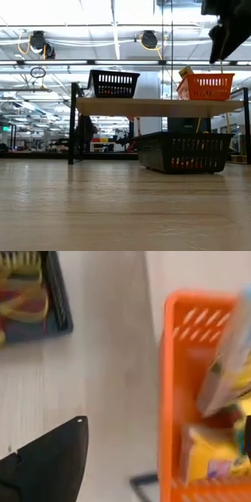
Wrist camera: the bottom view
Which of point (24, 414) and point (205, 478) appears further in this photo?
point (24, 414)

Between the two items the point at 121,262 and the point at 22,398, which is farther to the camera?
the point at 121,262

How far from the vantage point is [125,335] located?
343 millimetres

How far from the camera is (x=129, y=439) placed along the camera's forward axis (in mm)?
333

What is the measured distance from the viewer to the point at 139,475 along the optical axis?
33.1 centimetres

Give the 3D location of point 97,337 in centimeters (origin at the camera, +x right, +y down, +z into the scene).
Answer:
(-3.2, -4.4, 33.8)

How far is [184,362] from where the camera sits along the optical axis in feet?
0.670

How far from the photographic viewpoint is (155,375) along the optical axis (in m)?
0.345

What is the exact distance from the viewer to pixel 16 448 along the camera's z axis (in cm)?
31.2

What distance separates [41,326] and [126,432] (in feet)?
0.497

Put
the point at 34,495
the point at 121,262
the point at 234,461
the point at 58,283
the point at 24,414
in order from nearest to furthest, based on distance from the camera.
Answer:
the point at 34,495
the point at 234,461
the point at 58,283
the point at 24,414
the point at 121,262

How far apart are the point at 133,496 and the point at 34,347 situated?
0.200m

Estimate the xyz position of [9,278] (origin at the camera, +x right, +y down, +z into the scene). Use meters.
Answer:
(-0.126, -0.106, 0.320)

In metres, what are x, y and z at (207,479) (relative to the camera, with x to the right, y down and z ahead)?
(0.056, 0.070, 0.195)

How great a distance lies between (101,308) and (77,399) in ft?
0.360

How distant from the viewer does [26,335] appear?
320mm

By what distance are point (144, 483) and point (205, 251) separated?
0.812 ft

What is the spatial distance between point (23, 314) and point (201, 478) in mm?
246

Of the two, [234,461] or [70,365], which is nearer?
[234,461]

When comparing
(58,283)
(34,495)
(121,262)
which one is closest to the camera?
(34,495)

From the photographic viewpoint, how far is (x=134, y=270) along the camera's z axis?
0.353m

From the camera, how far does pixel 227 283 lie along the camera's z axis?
0.683 ft

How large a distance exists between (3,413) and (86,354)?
0.359 ft
